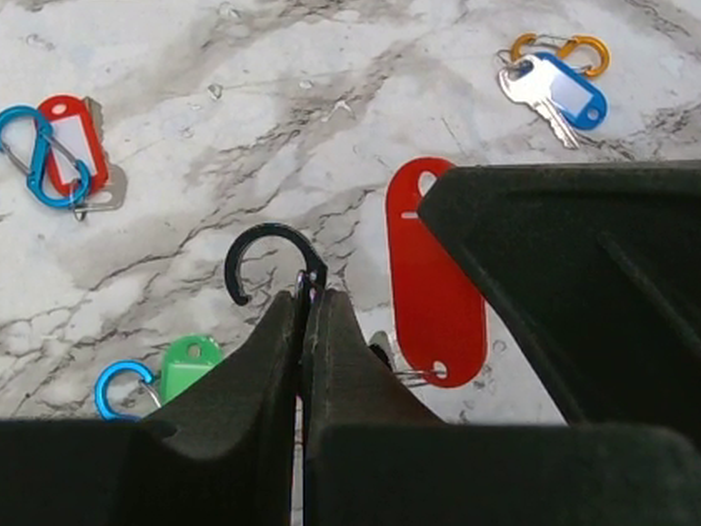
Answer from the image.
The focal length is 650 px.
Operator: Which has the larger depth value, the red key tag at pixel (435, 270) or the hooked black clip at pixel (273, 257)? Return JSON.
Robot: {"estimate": "hooked black clip"}
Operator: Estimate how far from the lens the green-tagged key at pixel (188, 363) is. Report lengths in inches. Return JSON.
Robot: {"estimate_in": 9.7}
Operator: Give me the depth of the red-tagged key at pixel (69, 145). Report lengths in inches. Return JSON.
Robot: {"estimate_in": 10.4}
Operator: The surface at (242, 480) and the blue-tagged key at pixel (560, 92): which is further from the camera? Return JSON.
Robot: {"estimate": "blue-tagged key at pixel (560, 92)"}
